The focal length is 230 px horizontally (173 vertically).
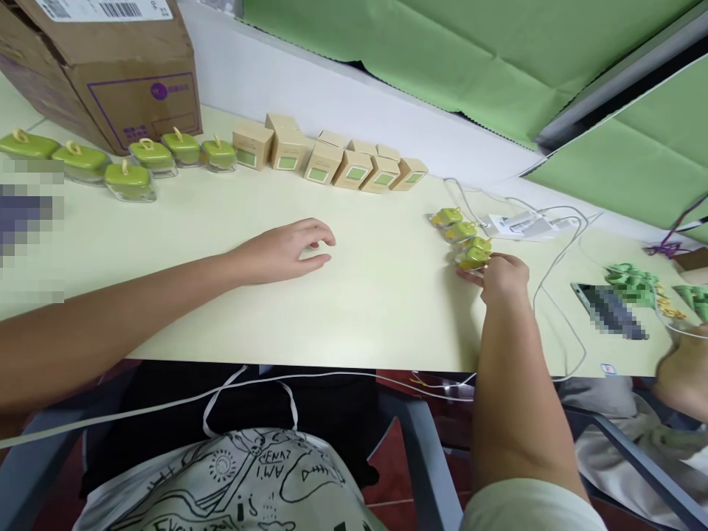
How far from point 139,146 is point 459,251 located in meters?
0.560

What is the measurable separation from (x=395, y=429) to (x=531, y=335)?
33.1cm

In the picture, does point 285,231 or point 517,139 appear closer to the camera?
point 285,231

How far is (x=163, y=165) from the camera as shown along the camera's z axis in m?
0.297

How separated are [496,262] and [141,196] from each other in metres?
0.535

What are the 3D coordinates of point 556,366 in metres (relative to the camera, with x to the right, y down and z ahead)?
(0.359, 0.241, 0.477)

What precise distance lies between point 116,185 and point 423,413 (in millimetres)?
652

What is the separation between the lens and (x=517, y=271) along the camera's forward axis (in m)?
0.384

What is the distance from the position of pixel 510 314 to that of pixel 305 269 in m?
0.290

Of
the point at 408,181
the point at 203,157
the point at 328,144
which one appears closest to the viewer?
the point at 203,157

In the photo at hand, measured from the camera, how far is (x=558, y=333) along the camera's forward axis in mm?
514

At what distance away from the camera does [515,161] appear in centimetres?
61.8

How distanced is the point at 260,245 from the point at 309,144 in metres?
0.292

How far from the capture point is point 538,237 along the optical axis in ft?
2.063

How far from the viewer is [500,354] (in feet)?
1.113

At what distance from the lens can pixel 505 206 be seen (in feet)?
2.379

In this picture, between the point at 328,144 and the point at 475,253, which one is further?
the point at 475,253

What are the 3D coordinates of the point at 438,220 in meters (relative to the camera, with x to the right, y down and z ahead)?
(0.169, -0.123, 0.511)

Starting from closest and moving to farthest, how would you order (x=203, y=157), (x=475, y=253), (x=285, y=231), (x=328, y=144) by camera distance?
(x=285, y=231), (x=203, y=157), (x=328, y=144), (x=475, y=253)

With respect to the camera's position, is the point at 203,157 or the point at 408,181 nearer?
the point at 203,157

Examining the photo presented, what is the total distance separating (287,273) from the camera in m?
0.268

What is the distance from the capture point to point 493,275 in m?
0.390

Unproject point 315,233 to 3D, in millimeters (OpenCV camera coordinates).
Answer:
(-49, -51, 282)
